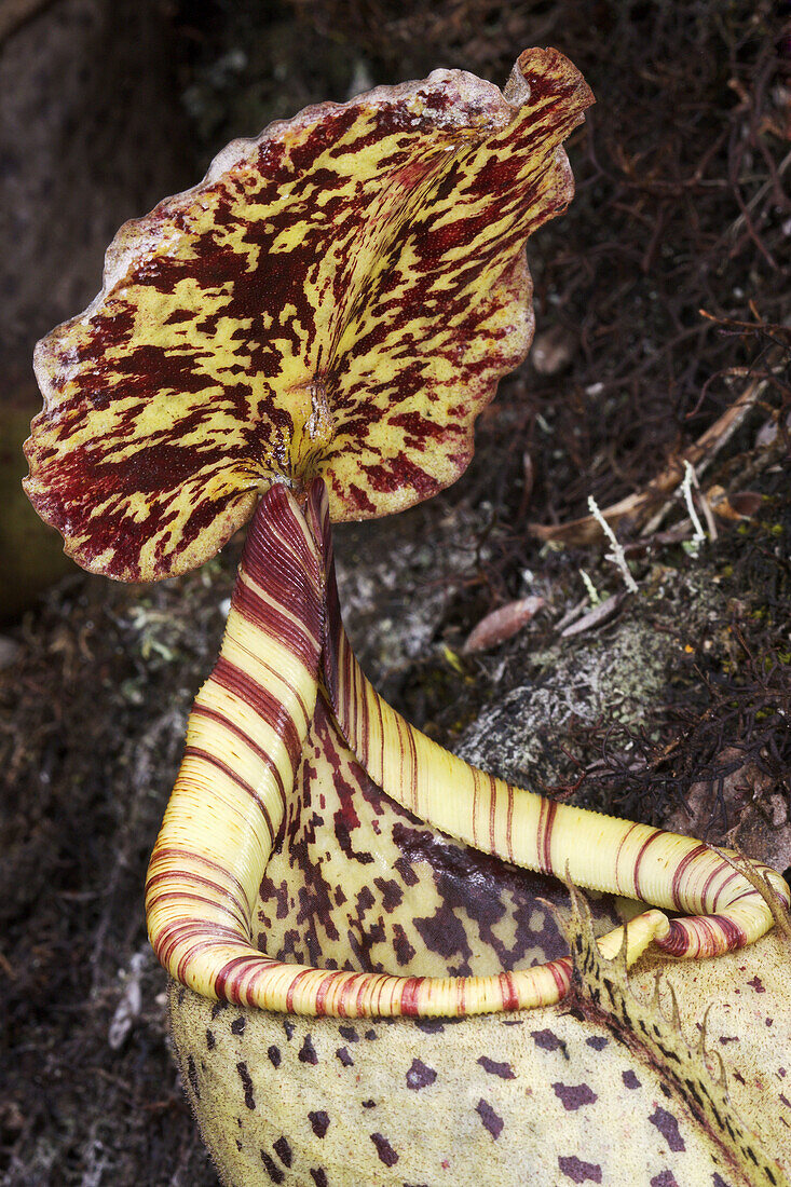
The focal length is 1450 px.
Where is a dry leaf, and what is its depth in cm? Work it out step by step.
Position in the image: (503, 624)
Endpoints: (462, 650), (542, 597)
Apparent span = sqrt((542 - 462)**2 + (650 - 597)**2) = 96 px
Actual span ~ 1.4 cm
Depth = focal length * actual span / apparent span = 1450 * 1.4 / 96 = 21.1 cm
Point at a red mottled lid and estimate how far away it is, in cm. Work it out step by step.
Position in the image: (305, 321)
Endpoints: (54, 524), (586, 87)
Apparent span = sqrt((586 - 54)**2 + (524 - 87)**2) = 688 px
Actual span ~ 7.3 cm
Depth = focal length * actual span / apparent span = 1450 * 7.3 / 688 = 15.4 cm
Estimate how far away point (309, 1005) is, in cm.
13.2
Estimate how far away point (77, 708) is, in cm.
24.4
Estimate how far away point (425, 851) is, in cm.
16.3
